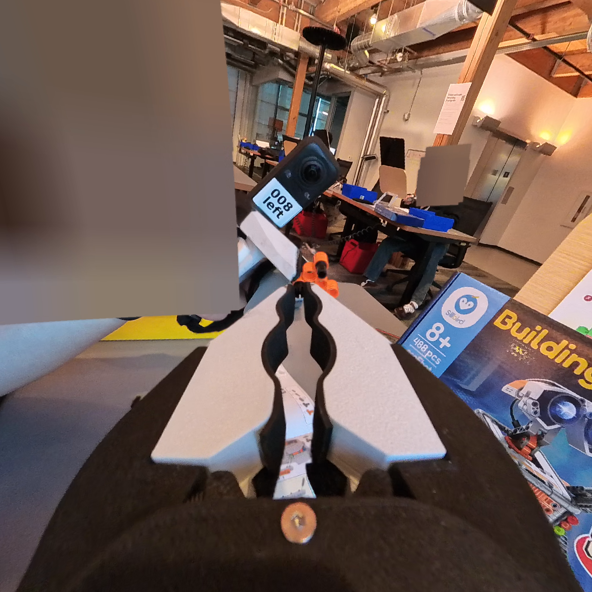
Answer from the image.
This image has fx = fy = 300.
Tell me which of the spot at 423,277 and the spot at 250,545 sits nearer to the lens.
That's the spot at 250,545.
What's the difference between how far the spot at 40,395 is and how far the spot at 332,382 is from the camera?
The gap is 0.259 m.
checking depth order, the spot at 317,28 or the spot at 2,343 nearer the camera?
The spot at 2,343 is closer.
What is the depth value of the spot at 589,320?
Roughly 0.291 m from the viewpoint.
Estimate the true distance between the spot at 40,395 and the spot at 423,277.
Around 2.599 m.
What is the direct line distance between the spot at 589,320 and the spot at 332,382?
Around 0.353 m.
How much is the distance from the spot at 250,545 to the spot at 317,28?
3.472 m or so.
